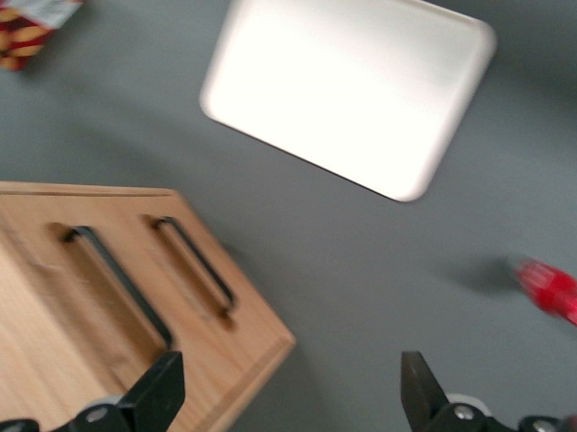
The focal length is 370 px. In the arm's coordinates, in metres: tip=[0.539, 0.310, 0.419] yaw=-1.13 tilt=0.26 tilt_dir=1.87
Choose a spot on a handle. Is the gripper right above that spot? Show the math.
Handle: pixel (80, 230)
Going straight down, the gripper lands at: (376, 239)
Offset right in the image ≈ -0.285 m
Offset up in the image ≈ 0.037 m
Image right, in the arm's axes = (cos(yaw), sin(yaw)) = (cos(-1.13), sin(-1.13)) = (0.427, -0.904)
Image up, in the arm's axes = (-sin(yaw), cos(yaw)) = (0.904, 0.427)
Move = offset right × image right + offset up × image up = -0.285 × (0.427, -0.904) + 0.037 × (0.904, 0.427) = (-0.088, 0.273) m
Target = tip + move = (0.539, 0.310) + (-0.088, 0.273) = (0.451, 0.583) m
Length of the move = √((-0.088)² + 0.273²) = 0.287 m
Lined up (within 0.02 m)? 0.287 ≥ 0.02, so no
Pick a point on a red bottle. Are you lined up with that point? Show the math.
Red bottle: pixel (553, 290)
Going straight down, the gripper lands at: (376, 239)
Offset right in the image ≈ 0.207 m
Offset up in the image ≈ -0.044 m
Image right, in the arm's axes = (cos(yaw), sin(yaw)) = (cos(-1.13), sin(-1.13)) = (0.427, -0.904)
Image up, in the arm's axes = (-sin(yaw), cos(yaw)) = (0.904, 0.427)
Move = offset right × image right + offset up × image up = 0.207 × (0.427, -0.904) + (-0.044) × (0.904, 0.427) = (0.049, -0.206) m
Target = tip + move = (0.539, 0.310) + (0.049, -0.206) = (0.588, 0.104) m
Length of the move = √(0.049² + (-0.206)²) = 0.212 m
Lined up (within 0.02 m)? 0.212 ≥ 0.02, so no
